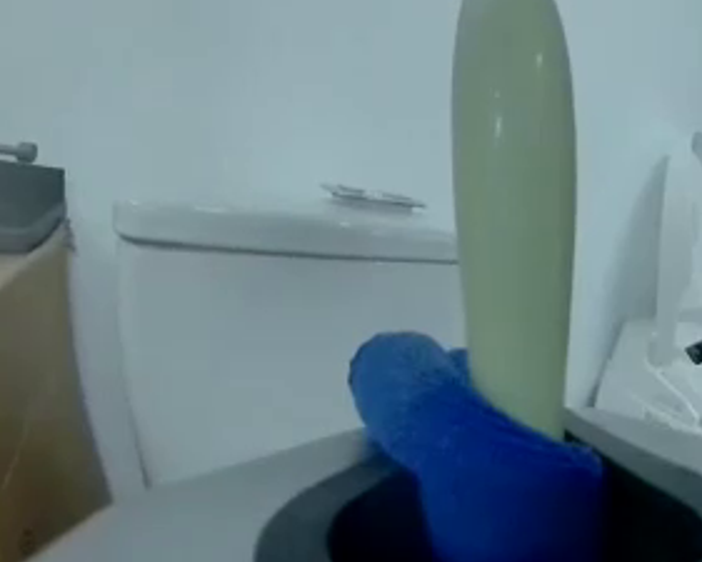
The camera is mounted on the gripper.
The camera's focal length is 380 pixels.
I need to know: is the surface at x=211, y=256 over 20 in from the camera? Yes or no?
No.
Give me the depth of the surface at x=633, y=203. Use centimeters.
Around 68.7 cm.
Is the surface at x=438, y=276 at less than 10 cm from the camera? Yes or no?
No.
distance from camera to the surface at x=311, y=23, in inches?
Around 16.4 in.
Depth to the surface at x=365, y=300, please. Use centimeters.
Around 29.9 cm.
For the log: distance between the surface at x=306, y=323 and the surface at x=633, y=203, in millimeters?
Around 806 mm.
